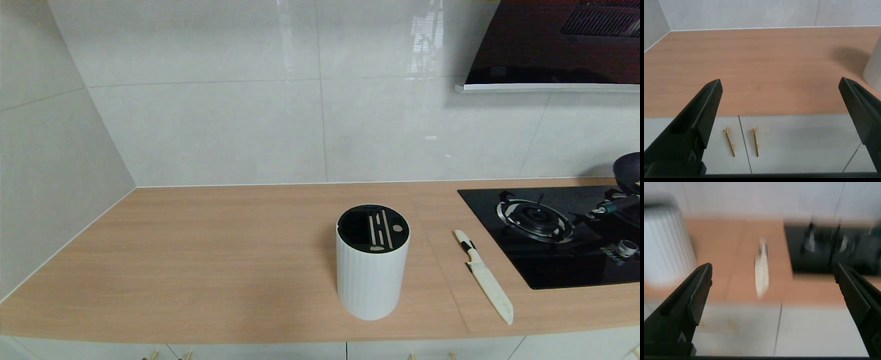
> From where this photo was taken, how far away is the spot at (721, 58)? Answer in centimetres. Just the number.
64.3
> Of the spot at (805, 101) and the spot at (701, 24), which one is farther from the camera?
spot at (701, 24)
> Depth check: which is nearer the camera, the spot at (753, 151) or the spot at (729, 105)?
spot at (729, 105)
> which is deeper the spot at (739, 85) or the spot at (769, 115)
spot at (739, 85)
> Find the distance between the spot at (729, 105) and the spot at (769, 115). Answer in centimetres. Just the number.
11.4
